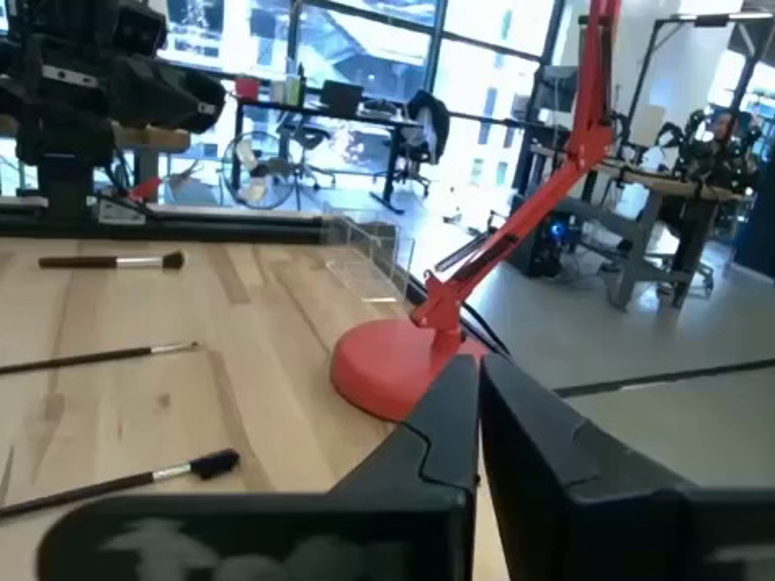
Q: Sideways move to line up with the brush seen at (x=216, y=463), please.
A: 146 mm left
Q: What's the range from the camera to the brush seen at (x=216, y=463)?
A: 326 mm
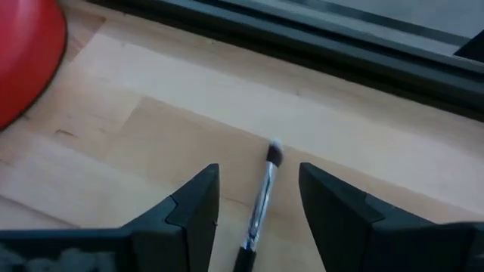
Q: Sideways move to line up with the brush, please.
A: 8 mm left
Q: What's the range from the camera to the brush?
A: 107 mm
